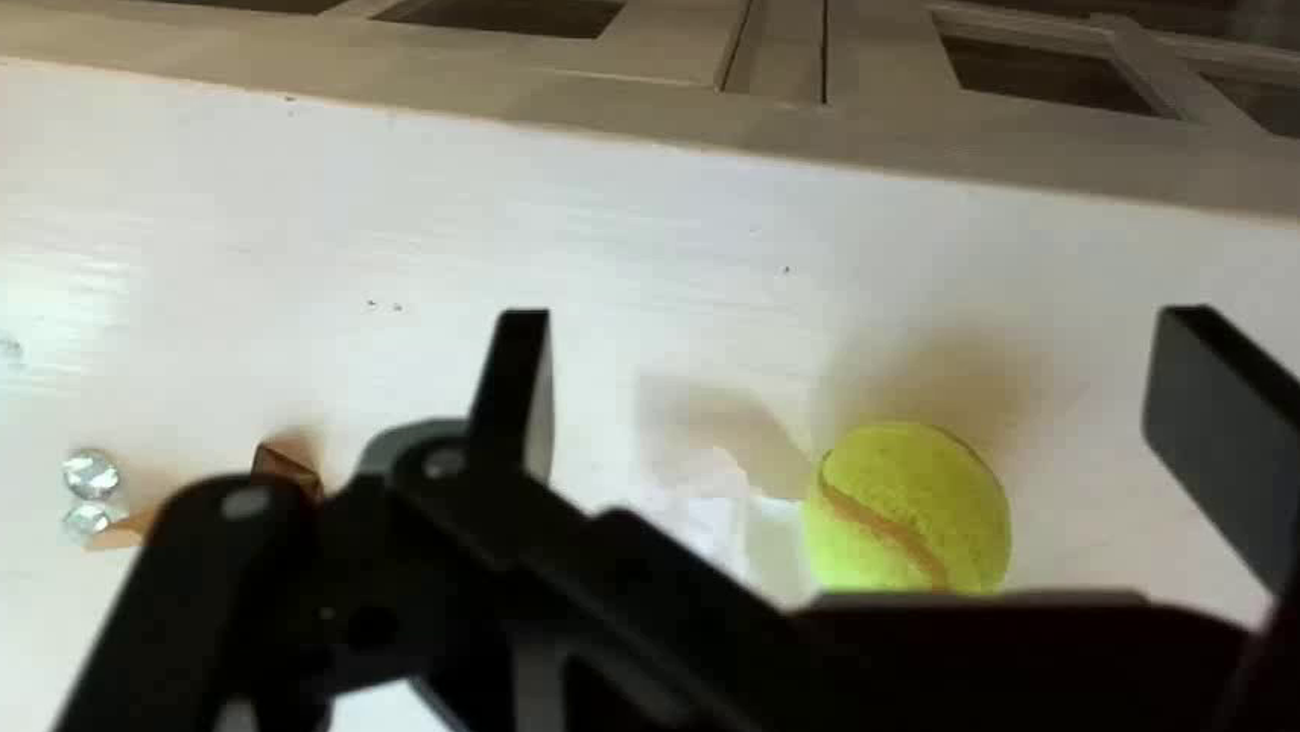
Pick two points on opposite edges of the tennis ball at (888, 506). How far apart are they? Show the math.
True span ≈ 6.4 cm
Edges: (800, 506), (1010, 508)
Span in the image = √((1010 − 800)² + (508 − 506)²) = 210 px
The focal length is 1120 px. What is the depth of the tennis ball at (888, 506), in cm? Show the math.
Distance from the camera = focal length × true span / span in the image = 1120 × 6.4 / 210 = 34.1 cm
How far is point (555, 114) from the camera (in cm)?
35.8
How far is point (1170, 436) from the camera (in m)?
0.155
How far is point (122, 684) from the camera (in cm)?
8.5
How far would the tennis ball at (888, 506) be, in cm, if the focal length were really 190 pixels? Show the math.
Distance from the camera = focal length × true span / span in the image = 190 × 6.4 / 210 = 5.8 cm
